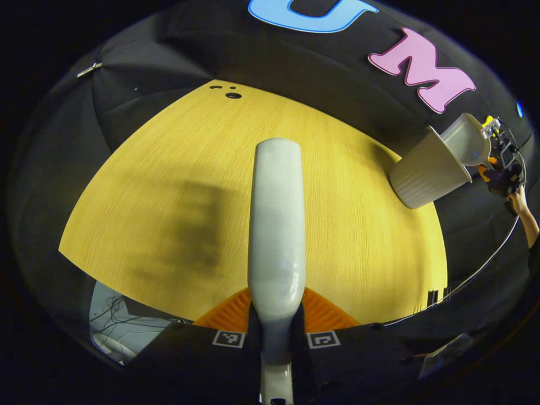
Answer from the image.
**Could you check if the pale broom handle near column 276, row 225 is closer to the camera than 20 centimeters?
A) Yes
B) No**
A)

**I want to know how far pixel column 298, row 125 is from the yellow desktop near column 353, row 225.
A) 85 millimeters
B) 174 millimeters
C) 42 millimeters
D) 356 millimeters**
D)

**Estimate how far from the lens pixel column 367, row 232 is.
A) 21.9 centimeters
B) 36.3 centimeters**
B)

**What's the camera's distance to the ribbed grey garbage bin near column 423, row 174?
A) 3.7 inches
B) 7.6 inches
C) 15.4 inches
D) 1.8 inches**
C)

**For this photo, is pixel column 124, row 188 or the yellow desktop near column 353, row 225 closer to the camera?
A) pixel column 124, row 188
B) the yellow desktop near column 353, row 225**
A)

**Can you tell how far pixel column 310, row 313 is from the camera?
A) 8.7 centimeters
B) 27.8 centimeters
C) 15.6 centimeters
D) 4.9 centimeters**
A)

